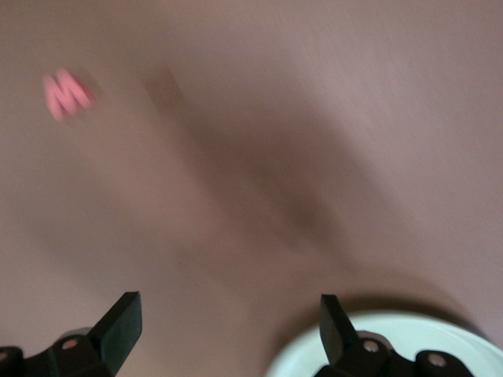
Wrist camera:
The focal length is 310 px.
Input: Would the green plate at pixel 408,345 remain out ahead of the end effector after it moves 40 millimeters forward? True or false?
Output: true
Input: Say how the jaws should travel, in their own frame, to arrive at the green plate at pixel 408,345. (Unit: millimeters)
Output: 130 millimeters right, then 67 millimeters down, then 58 millimeters forward.
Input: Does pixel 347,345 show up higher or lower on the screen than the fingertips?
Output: Lower.
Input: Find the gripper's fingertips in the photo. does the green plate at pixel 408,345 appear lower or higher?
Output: Lower.
